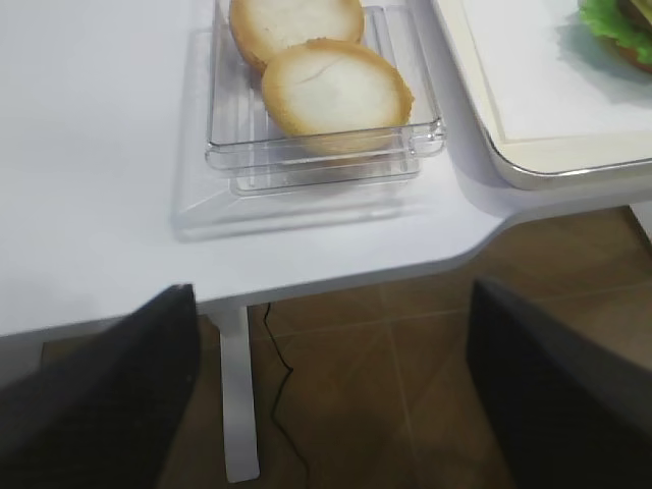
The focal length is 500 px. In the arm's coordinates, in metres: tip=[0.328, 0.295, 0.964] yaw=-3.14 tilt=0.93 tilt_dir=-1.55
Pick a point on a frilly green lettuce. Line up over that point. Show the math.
Frilly green lettuce: at (612, 28)
Where the gripper would land: (334, 435)
Error right in the picture ~ 0.196 m
Error up in the picture ~ 0.257 m
Picture right, in the arm's axes = (cos(yaw), sin(yaw)) = (cos(-3.14), sin(-3.14)) = (-1.000, -0.002)
Picture up, in the arm's axes = (-sin(yaw), cos(yaw)) = (0.002, -1.000)
Move = error right * picture right + error up * picture up = 0.196 * (-1.000, -0.002) + 0.257 * (0.002, -1.000) = (-0.195, -0.257) m
Target = tip + move = (0.328, 0.295) + (-0.195, -0.257) = (0.133, 0.038) m
Length of the move = sqrt((-0.195)**2 + (-0.257)**2) = 0.323 m
Already lined up (within 0.02 m)? 0.323 >= 0.02, so no
